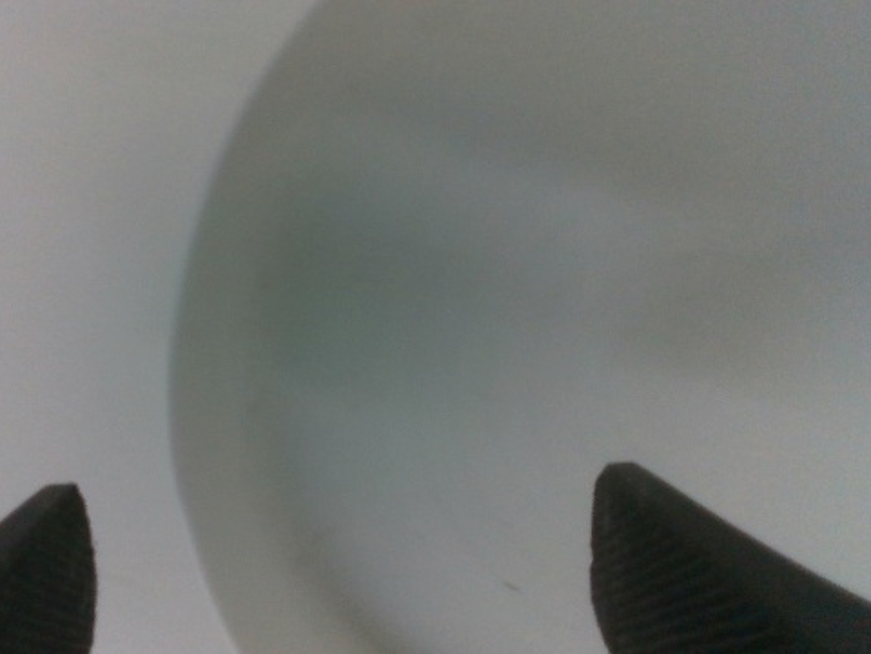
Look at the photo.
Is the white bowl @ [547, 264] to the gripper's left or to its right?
right
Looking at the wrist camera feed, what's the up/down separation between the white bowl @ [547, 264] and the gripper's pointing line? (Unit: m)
0.026 up
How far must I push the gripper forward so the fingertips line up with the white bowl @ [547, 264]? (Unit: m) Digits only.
0.044
